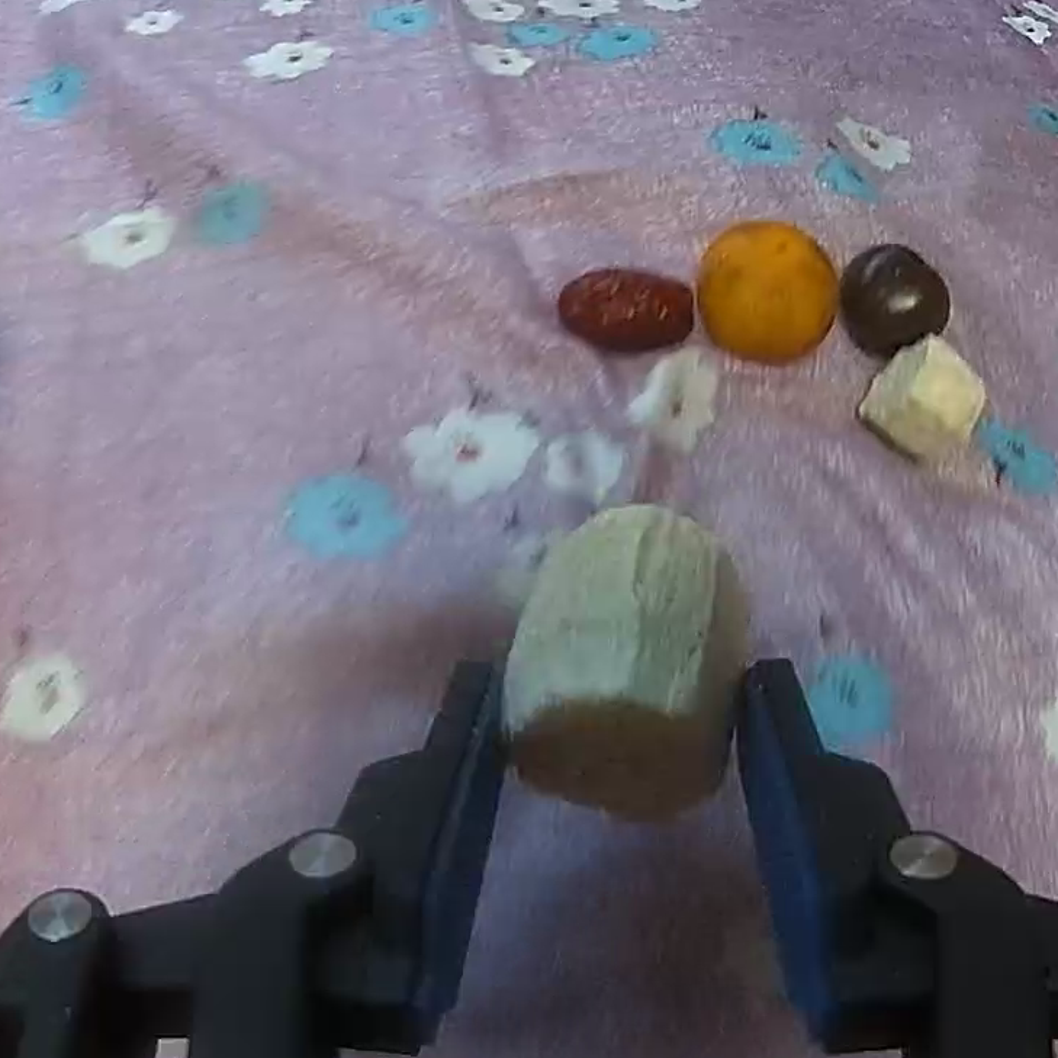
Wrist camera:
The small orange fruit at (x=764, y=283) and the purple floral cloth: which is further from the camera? purple floral cloth
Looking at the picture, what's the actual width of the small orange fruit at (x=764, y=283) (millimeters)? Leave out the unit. 31
